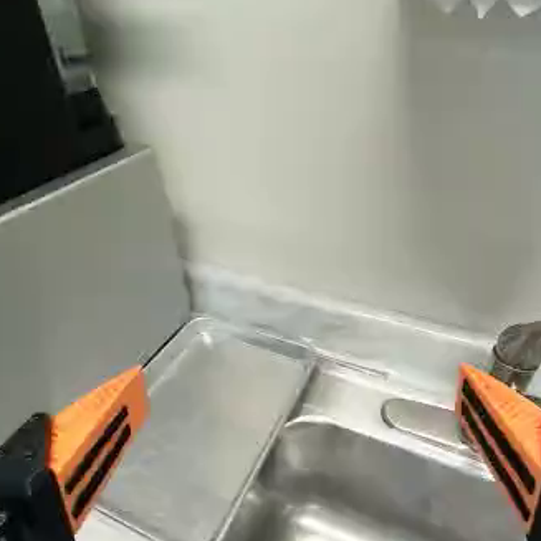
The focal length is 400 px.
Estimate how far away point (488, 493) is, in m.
0.50
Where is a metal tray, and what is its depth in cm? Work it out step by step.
Pixel: (225, 384)
Opposite edges: (140, 532), (250, 332)
Size in the image = √((250 - 140)² + (532 - 332)²) = 228 px
True size ≈ 31.7 cm
Distance = focal length × true size / size in the image = 400 × 31.7 / 228 = 55.6 cm
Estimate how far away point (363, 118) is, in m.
0.46
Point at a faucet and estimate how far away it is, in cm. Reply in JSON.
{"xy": [520, 351], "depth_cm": 41.4}
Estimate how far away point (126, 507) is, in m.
0.46
